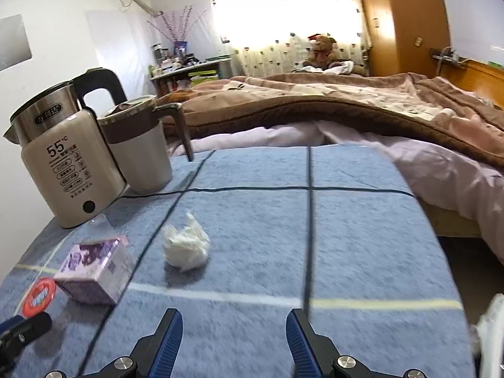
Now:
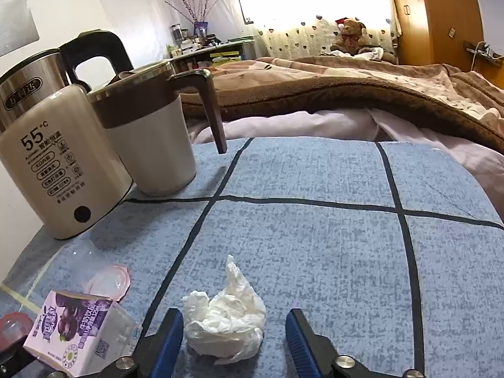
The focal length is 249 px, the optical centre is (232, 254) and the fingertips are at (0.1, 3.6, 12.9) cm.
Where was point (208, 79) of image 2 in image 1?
[179, 111]
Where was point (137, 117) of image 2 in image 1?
[132, 137]
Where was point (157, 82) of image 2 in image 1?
[146, 112]
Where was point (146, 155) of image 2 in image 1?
[138, 163]
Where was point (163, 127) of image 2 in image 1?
[149, 144]
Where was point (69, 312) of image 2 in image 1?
[90, 251]
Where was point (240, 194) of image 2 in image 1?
[201, 187]
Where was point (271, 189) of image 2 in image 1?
[222, 182]
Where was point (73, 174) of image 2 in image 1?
[84, 176]
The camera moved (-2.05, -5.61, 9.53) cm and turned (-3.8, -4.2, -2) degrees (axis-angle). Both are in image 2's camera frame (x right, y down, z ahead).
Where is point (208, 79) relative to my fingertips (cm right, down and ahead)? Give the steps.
In image 1: (179, 111)
Lens distortion: significant, but it mostly cancels in the depth
Without the rotation = (179, 111) rotated by (3.8, 4.2, 2) degrees = (201, 89)
Shift in y = 89 - 79 = 10 px
Pixels from centre = 89 - 254 = -165 px
Depth = (focal length * move down - pixels from centre * move ahead) / shift = (249 * (-5.61) - (-165) * 9.53) / 10 = (-1396.89 - (-1572.45)) / 10 = 175.56 / 10 = 17.6 cm
Right of the camera ≈ -2.1 cm
Down from the camera ≈ -15.2 cm
From the fingertips = (right, down, depth) - fingertips = (-2.1, -15.2, 17.6) - (0.1, 3.6, 12.9) = (-2.2, -18.8, 4.7) cm
Would the fingertips close on that exact spot? no
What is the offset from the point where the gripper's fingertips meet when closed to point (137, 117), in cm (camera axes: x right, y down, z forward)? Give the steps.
In image 1: (132, 137)
Lens distortion: too large to triangulate
Depth ≈ 18.1 cm
Right of the camera ≈ -8.2 cm
Down from the camera ≈ -12.0 cm
From the fingertips = (right, down, depth) - fingertips = (-8.2, -12.0, 18.1) - (0.1, 3.6, 12.9) = (-8.3, -15.6, 5.2) cm
Would the fingertips close on that exact spot? no
